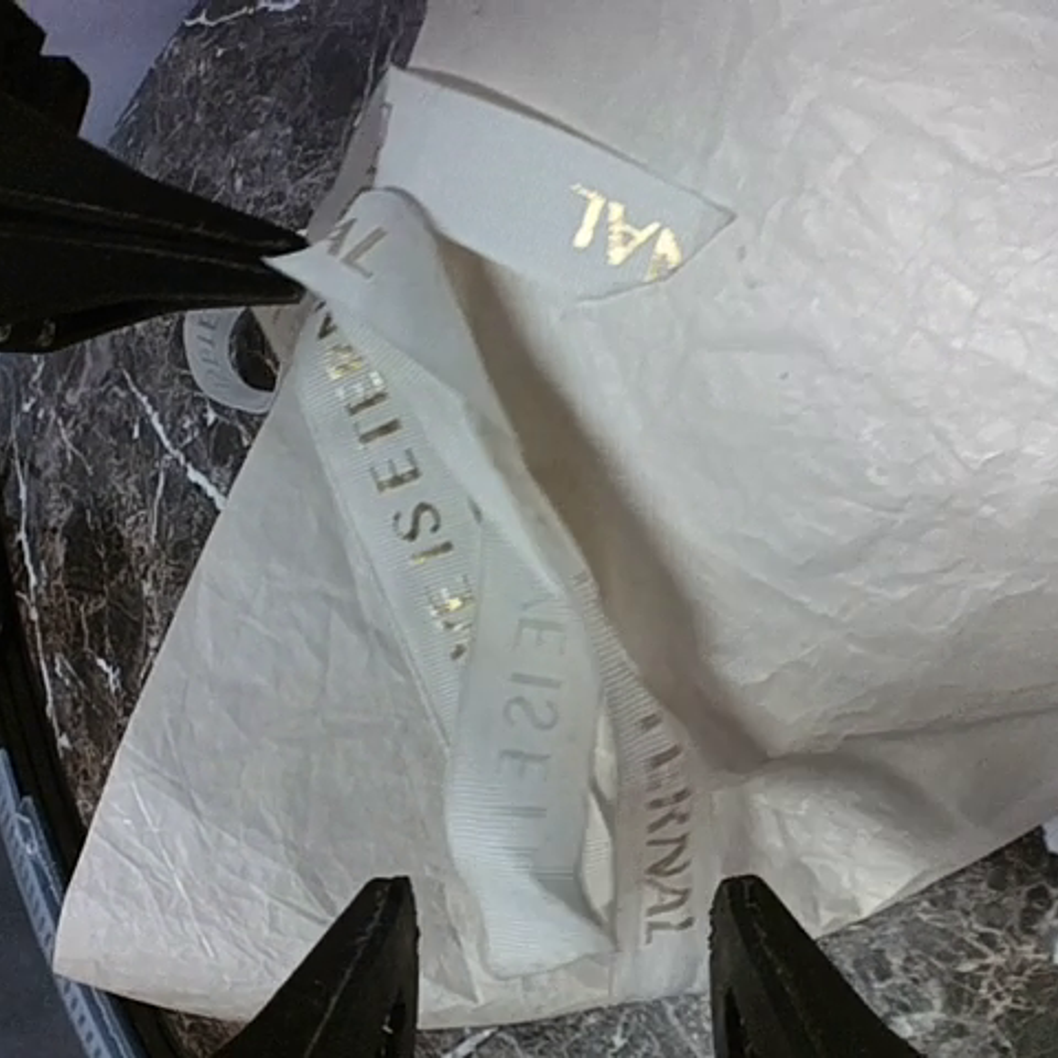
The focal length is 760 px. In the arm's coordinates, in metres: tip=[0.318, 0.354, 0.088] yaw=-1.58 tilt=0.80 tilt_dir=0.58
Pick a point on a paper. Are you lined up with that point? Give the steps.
Paper: pixel (913, 479)
Spot straight below the gripper: (655, 866)
Error right in the picture: about 0.045 m
Error up in the picture: about 0.057 m
Picture right, in the arm's axes = (cos(yaw), sin(yaw)) = (cos(-1.58), sin(-1.58)) = (-0.009, -1.000)
Picture up, in the arm's axes = (-sin(yaw), cos(yaw)) = (1.000, -0.009)
Move = error right * picture right + error up * picture up = 0.045 * (-0.009, -1.000) + 0.057 * (1.000, -0.009) = (0.057, -0.046) m
Target = tip + move = (0.318, 0.354) + (0.057, -0.046) = (0.375, 0.308) m
Distance to move = sqrt(0.057^2 + (-0.046)^2) = 0.073 m
Lined up (within 0.02 m)? 0.073 >= 0.02, so no
